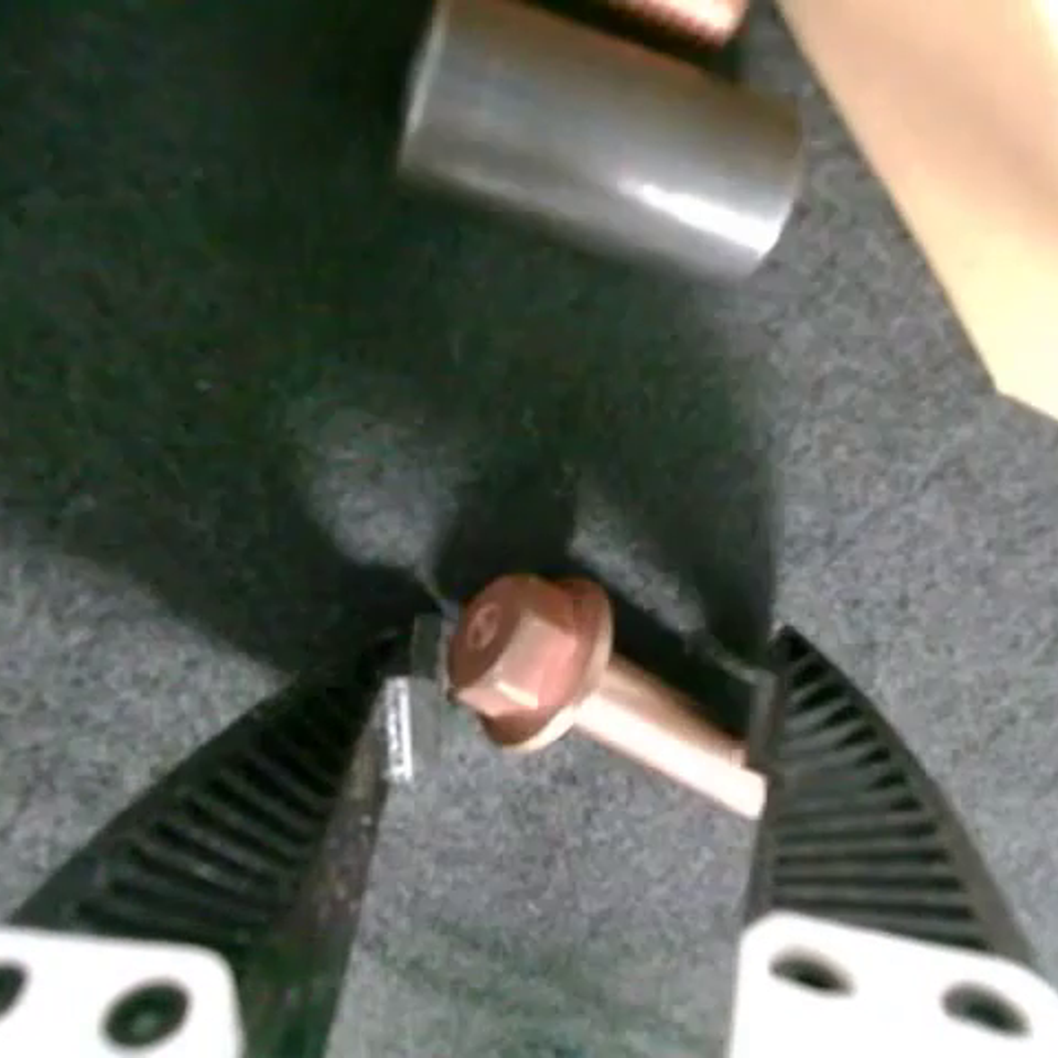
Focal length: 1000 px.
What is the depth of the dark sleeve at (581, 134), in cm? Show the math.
Real size: about 3.5 cm
Opposite edges: (412, 70), (789, 213)
Size in pixels = sqrt((789 - 412)^2 + (213 - 70)^2) = 403 px
Distance = focal length * real size / size in pixels = 1000 * 3.5 / 403 = 8.7 cm
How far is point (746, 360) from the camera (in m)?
0.10
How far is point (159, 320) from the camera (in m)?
0.10
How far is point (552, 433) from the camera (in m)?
0.10
